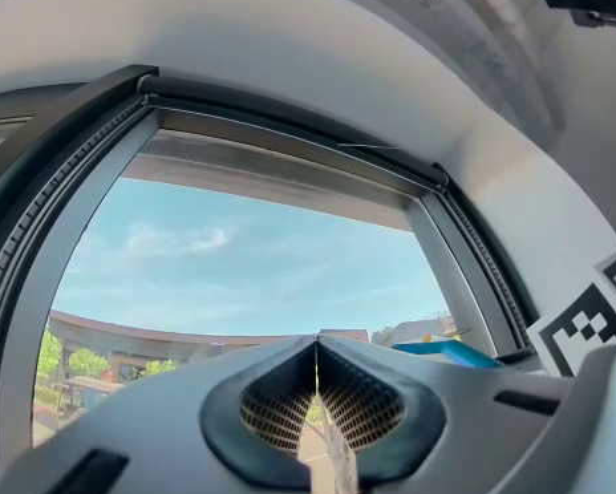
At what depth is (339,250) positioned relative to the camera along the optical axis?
0.505m

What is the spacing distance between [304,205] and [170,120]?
0.362m

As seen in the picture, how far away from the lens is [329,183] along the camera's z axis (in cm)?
54.6

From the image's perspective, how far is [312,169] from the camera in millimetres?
497

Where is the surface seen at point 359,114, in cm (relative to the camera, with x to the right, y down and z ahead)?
(13.2, -34.4, 45.3)

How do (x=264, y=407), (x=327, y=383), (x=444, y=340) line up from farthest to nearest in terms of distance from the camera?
1. (x=444, y=340)
2. (x=327, y=383)
3. (x=264, y=407)

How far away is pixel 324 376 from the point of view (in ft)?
0.312

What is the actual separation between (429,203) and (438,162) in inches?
6.83

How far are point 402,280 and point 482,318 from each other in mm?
238

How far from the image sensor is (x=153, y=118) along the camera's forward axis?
0.288 meters

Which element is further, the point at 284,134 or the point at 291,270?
the point at 291,270

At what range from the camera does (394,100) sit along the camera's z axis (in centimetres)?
42.0

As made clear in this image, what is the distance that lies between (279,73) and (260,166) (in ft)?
0.727

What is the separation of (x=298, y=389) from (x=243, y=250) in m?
0.358

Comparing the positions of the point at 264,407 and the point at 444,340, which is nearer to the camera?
the point at 264,407

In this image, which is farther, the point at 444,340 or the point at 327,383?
the point at 444,340

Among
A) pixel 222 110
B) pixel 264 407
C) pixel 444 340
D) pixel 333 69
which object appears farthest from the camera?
pixel 333 69

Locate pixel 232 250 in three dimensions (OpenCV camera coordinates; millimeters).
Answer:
(-157, 7, 405)

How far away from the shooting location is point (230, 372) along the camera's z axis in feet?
0.216

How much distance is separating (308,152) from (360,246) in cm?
27.9

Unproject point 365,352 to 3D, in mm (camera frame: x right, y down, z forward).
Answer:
(26, 48, 82)

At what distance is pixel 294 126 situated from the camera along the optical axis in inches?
14.01

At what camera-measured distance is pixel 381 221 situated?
0.609 meters
